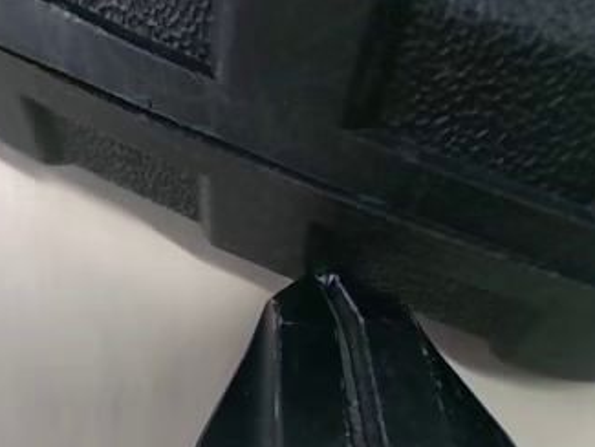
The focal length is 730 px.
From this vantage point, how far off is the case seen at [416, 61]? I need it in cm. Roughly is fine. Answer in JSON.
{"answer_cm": 7}
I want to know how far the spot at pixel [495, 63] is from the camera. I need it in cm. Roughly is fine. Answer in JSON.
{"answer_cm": 7}
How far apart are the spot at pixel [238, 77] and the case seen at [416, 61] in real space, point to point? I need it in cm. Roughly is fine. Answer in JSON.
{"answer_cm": 2}
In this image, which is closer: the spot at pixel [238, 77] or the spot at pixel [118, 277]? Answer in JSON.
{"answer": "spot at pixel [238, 77]"}
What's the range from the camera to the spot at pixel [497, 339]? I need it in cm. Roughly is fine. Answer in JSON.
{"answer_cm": 9}
